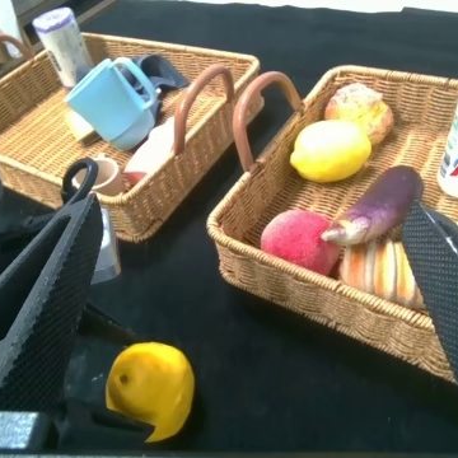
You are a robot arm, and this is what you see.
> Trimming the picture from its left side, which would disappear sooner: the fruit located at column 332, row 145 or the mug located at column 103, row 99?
The mug
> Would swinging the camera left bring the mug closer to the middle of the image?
Yes
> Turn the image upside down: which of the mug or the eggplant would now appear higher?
The eggplant
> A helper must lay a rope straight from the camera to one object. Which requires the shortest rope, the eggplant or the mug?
The eggplant
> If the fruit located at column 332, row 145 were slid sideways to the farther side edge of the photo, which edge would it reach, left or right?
Left
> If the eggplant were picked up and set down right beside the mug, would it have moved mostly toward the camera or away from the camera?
Away from the camera
